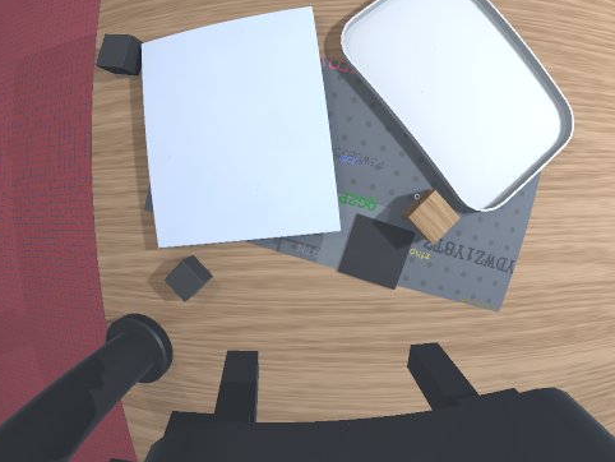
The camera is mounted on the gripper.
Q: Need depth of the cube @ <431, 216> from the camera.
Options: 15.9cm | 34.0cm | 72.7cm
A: 34.0cm
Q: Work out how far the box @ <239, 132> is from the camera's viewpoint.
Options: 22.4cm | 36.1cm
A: 36.1cm
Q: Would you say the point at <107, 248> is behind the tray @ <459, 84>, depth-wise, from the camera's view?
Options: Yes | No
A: Yes
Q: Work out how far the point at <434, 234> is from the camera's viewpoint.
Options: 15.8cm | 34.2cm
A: 34.2cm
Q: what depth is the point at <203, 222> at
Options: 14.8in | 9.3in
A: 14.8in
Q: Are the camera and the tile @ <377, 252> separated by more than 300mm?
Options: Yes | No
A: Yes
